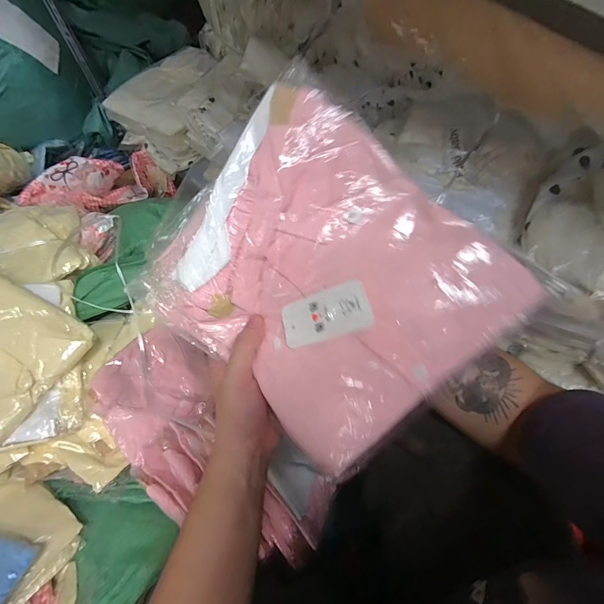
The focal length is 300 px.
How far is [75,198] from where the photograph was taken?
31.11 inches

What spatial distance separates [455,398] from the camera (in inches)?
13.05

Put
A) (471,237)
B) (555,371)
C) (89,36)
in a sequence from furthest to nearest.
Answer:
1. (89,36)
2. (555,371)
3. (471,237)

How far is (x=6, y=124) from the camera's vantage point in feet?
2.533

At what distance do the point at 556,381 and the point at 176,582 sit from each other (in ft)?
1.997

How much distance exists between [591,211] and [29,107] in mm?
1190

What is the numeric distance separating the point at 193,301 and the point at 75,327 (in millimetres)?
372

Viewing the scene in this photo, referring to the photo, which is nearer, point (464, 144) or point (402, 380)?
point (402, 380)

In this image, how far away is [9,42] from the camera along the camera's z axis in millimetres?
688

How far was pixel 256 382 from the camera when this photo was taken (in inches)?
10.75

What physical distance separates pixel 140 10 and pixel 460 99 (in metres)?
1.239

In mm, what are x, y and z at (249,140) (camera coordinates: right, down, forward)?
(-42, -130, 242)

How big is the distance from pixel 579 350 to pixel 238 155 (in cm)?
57.9

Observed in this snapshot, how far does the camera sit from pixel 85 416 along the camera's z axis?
19.41 inches

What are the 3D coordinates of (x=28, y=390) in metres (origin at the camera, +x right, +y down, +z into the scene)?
(-0.410, 0.132, 0.452)

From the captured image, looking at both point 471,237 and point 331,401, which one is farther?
point 331,401

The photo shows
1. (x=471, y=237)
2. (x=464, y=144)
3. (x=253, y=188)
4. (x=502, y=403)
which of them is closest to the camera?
(x=471, y=237)

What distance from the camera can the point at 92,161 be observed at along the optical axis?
822 millimetres

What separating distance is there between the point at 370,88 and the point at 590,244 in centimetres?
45.2

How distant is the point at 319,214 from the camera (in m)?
0.251

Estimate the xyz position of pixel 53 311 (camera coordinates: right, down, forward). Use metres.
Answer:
(-0.409, 0.016, 0.496)

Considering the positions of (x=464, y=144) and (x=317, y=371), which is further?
(x=464, y=144)

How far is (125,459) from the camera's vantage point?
0.491 m
